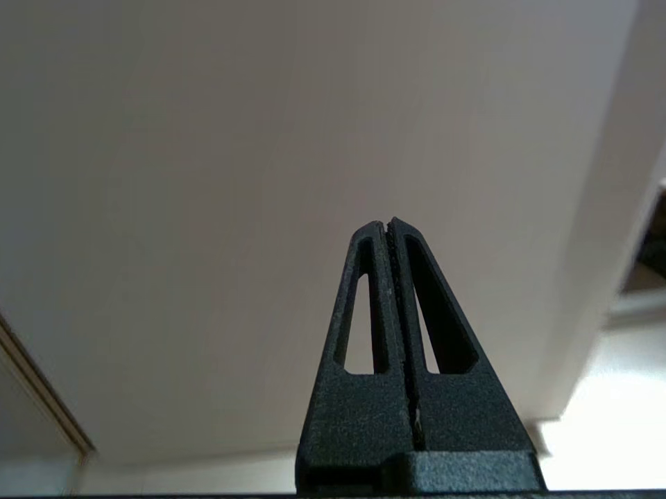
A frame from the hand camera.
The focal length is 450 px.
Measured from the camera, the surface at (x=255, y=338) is 73.3 cm away.
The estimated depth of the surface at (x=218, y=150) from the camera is 54.4 cm.
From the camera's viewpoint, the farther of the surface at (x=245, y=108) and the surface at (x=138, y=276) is the surface at (x=138, y=276).
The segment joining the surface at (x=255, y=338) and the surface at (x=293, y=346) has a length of 6.5 cm.
